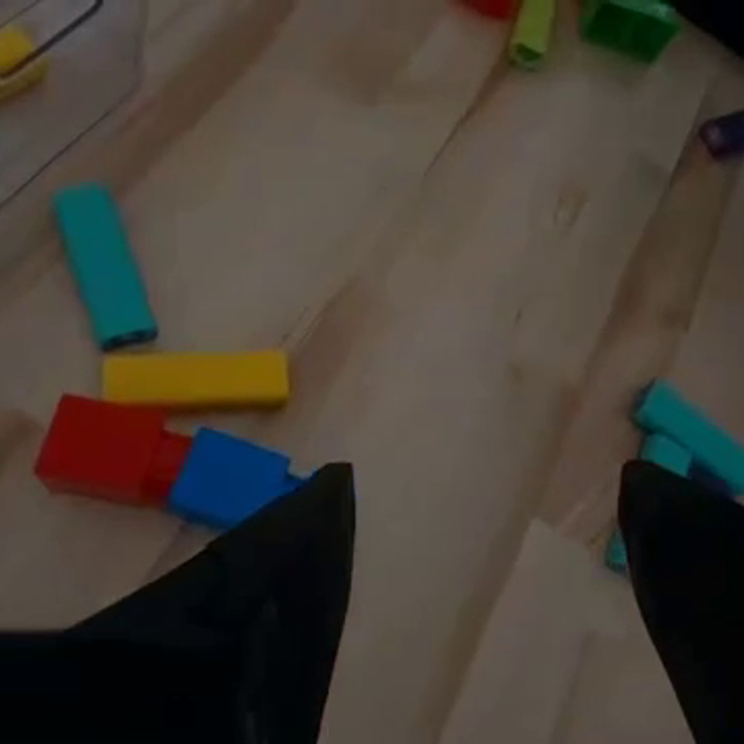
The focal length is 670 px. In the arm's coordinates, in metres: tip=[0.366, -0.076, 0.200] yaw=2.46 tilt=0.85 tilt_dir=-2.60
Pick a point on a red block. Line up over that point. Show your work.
Red block: pixel (112, 455)
Spot straight below the gripper: (282, 613)
Offset right in the image ~ -0.074 m
Offset up in the image ~ 0.050 m
Image right, in the arm's axes = (cos(yaw), sin(yaw)) = (cos(2.46), sin(2.46)) = (-0.777, 0.630)
Image up, in the arm's axes = (-sin(yaw), cos(yaw)) = (-0.630, -0.777)
Move = offset right * image right + offset up * image up = -0.074 * (-0.777, 0.630) + 0.050 * (-0.630, -0.777) = (0.026, -0.085) m
New position = tip + move = (0.366, -0.076) + (0.026, -0.085) = (0.392, -0.161) m
Length of the move = sqrt(0.026**2 + (-0.085)**2) = 0.089 m
Lined up already (within 0.02 m)? 0.089 >= 0.02, so no
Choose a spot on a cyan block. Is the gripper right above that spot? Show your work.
Cyan block: pixel (668, 416)
Spot straight below the gripper: (282, 613)
Offset right in the image ~ 0.194 m
Offset up in the image ~ 0.106 m
Image right, in the arm's axes = (cos(yaw), sin(yaw)) = (cos(2.46), sin(2.46)) = (-0.777, 0.630)
Image up, in the arm's axes = (-sin(yaw), cos(yaw)) = (-0.630, -0.777)
Move = offset right * image right + offset up * image up = 0.194 * (-0.777, 0.630) + 0.106 * (-0.630, -0.777) = (-0.218, 0.040) m
New position = tip + move = (0.366, -0.076) + (-0.218, 0.040) = (0.148, -0.036) m
Length of the move = sqrt((-0.218)**2 + 0.040**2) = 0.222 m
Lined up (within 0.02 m)? 0.222 >= 0.02, so no
